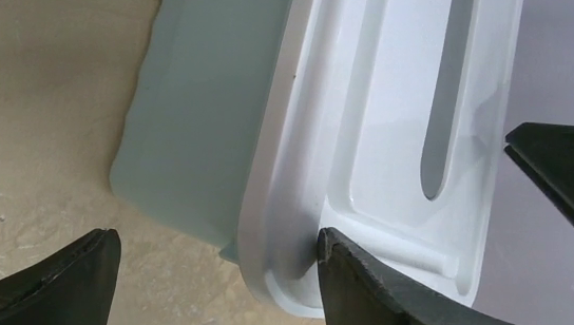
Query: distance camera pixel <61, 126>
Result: approx. 233mm
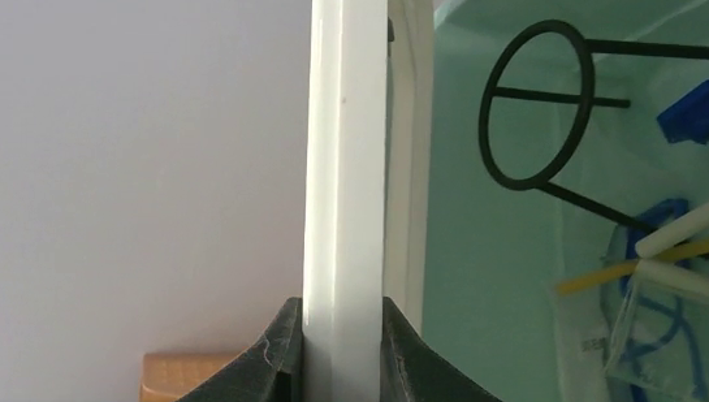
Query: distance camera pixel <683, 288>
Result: approx. 306mm
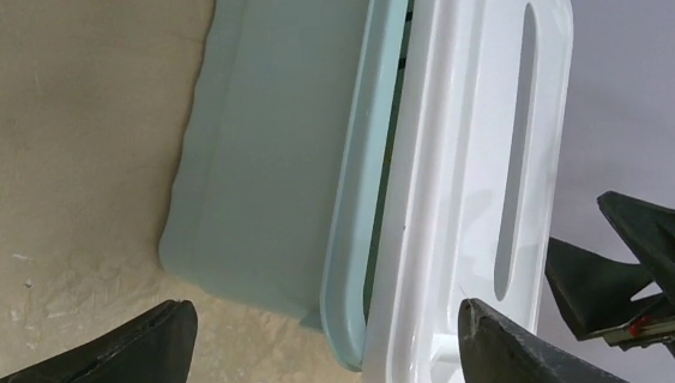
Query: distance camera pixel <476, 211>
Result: approx. 226mm
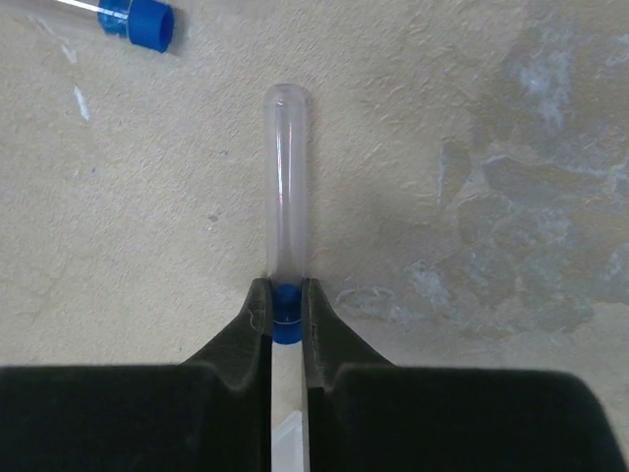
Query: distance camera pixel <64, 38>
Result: approx. 120mm
